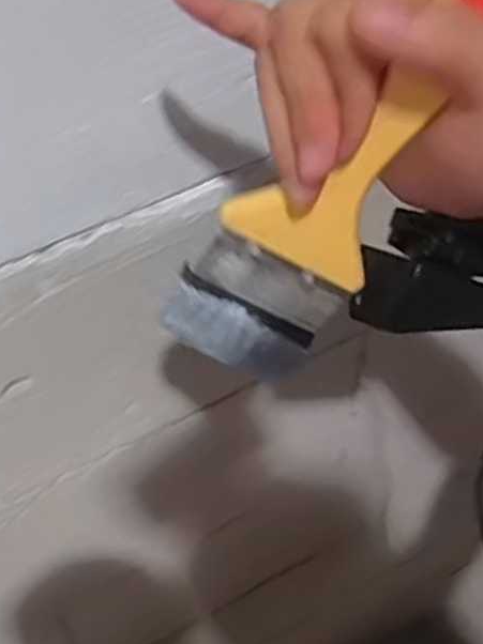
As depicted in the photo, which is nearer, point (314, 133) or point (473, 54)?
point (473, 54)

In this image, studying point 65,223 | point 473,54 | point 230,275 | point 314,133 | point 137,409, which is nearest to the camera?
point 473,54

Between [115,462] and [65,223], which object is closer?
[65,223]

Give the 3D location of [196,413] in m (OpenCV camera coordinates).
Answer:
(-0.033, 0.064, 0.556)

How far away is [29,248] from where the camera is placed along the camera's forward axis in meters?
0.381

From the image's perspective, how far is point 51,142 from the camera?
34.7cm

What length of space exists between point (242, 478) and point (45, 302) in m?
0.324

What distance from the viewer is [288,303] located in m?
0.314

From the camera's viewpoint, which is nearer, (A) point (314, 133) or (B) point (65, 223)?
(A) point (314, 133)

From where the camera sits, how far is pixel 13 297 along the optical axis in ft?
1.295

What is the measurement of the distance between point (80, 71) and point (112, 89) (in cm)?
1.9

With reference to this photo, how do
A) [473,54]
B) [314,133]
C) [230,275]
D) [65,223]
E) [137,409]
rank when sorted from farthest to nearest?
[137,409] > [65,223] > [230,275] > [314,133] > [473,54]

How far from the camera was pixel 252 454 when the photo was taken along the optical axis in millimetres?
659

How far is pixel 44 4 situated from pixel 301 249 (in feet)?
0.445

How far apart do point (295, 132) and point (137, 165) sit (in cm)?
14.1

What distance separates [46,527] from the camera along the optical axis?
1.865ft

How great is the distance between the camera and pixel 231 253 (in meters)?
0.300

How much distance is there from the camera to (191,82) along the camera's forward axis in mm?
368

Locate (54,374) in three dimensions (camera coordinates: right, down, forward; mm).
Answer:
(-111, 31, 459)

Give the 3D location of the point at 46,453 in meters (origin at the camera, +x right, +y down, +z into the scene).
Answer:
(-0.127, 0.085, 0.505)

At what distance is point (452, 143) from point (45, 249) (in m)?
0.209

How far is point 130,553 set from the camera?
0.671 metres

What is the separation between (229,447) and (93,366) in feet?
0.603
